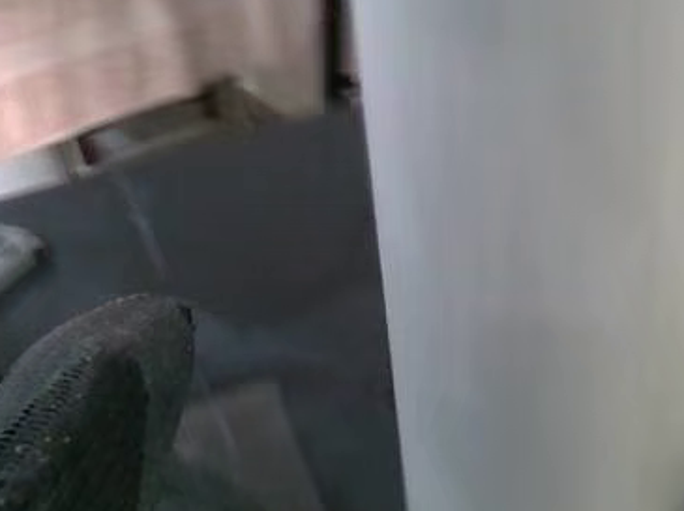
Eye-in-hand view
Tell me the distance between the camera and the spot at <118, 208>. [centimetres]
35.8 cm
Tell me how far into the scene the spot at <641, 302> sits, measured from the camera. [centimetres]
6.0 cm
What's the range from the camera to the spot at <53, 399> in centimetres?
7.2 cm
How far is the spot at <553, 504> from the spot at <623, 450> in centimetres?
0.9 cm
